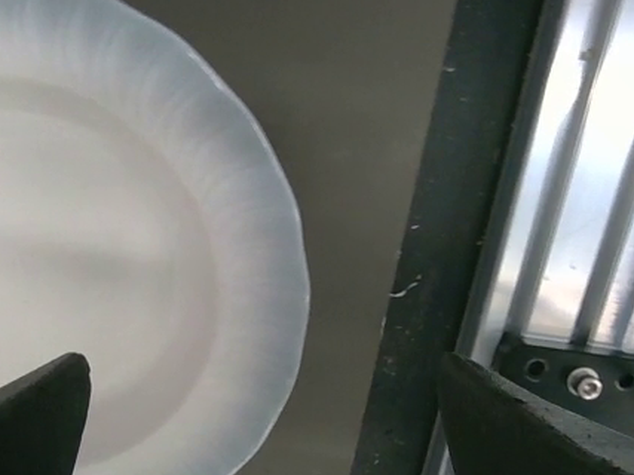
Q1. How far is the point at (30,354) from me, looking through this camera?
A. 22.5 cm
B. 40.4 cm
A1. A. 22.5 cm

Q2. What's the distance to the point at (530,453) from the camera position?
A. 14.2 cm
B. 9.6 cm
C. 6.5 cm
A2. B. 9.6 cm

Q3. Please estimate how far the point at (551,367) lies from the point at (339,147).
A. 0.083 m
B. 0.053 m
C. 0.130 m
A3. C. 0.130 m

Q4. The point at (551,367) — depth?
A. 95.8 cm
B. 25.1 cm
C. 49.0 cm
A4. B. 25.1 cm

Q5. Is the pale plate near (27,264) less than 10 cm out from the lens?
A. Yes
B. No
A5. B. No

